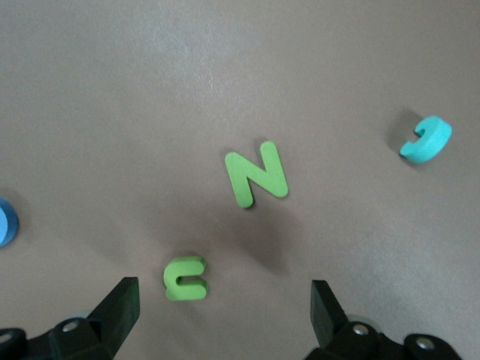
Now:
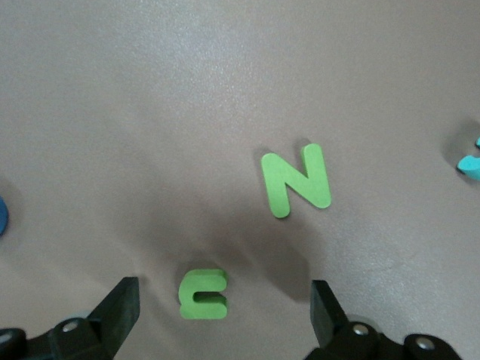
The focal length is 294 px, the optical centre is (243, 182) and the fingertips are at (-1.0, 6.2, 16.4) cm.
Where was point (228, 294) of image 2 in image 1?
[207, 277]
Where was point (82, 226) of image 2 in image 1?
[80, 226]
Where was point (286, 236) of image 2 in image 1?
[252, 223]
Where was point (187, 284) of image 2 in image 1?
[171, 270]
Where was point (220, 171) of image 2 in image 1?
[193, 170]
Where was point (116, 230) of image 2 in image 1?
[109, 228]
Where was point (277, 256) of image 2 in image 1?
[247, 242]
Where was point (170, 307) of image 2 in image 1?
[157, 291]
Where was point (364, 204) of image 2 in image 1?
[319, 191]
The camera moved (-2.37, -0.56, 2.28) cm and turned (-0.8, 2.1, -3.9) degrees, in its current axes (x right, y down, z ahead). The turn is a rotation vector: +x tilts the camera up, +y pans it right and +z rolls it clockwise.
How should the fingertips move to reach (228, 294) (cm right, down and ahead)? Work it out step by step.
In image 1: (207, 277)
Lens distortion: small
With the camera's turn undone = (207, 277) rotated by (0.8, -2.1, 3.9) degrees = (190, 270)
Shift in x = 190 − 228 = -38 px
Pixels from centre = 190 − 243 = -53 px
Depth = (focal length × move right − pixels from centre × move ahead) ÷ shift = (294 × (-2.37) − (-53) × 2.28) ÷ (-38) = (-696.78 − (-120.84)) ÷ (-38) = -575.94 ÷ (-38) = 15.2 cm
Right of the camera = (x − centre x) × depth ÷ focal length = (228 − 243) × 15.2 ÷ 294 = -0.8 cm
Down from the camera = (y − centre y) × depth ÷ focal length = (294 − 182) × 15.2 ÷ 294 = 5.8 cm
From the fingertips = (right, down, depth) − fingertips = (-0.8, 5.8, 15.2) − (-1.0, 6.2, 16.4) = (0.2, -0.4, -1.2) cm
Between the fingers? yes
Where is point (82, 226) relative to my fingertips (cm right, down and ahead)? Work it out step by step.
In image 1: (80, 226)
Lens distortion: small
With the camera's turn undone = (80, 226) rotated by (0.8, -2.1, 3.9) degrees = (63, 211)
Shift in x = 63 − 82 = -19 px
Pixels from centre = 63 − 243 = -180 px
Depth = (focal length × move right − pixels from centre × move ahead) ÷ shift = (294 × (-2.37) − (-180) × 2.28) ÷ (-19) = (-696.78 − (-410.4)) ÷ (-19) = -286.38 ÷ (-19) = 15.1 cm
Right of the camera = (x − centre x) × depth ÷ focal length = (82 − 243) × 15.1 ÷ 294 = -8.3 cm
Down from the camera = (y − centre y) × depth ÷ focal length = (226 − 182) × 15.1 ÷ 294 = 2.3 cm
From the fingertips = (right, down, depth) − fingertips = (-8.3, 2.3, 15.1) − (-1.0, 6.2, 16.4) = (-7.3, -3.9, -1.3) cm
Between the fingers? no
